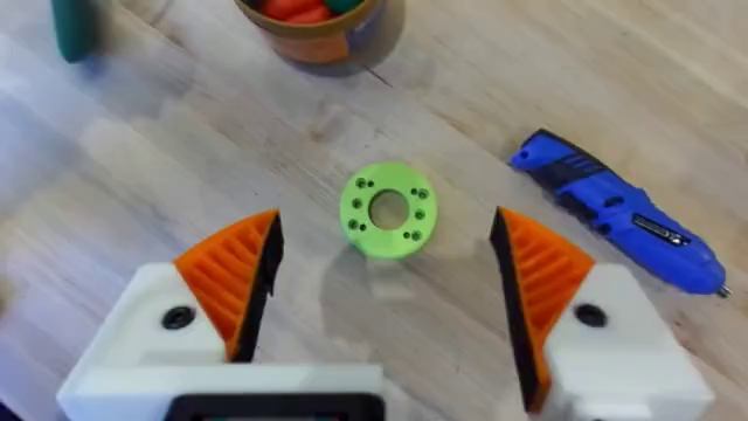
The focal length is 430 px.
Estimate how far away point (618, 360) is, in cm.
10.4
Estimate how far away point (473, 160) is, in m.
0.414
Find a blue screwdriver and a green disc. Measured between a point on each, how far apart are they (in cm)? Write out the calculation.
Blue screwdriver: pixel (618, 213), depth ≈ 36.5 cm
Green disc: pixel (388, 211), depth ≈ 40.5 cm
Offset across the image ≈ 19.6 cm
Depth offset = 40.5 − 36.5 = 4.0 cm
Total distance = √(offset across the image² + depth offset²) = √(19.6² + 4.0²) = 20.0 cm
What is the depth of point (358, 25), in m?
0.351
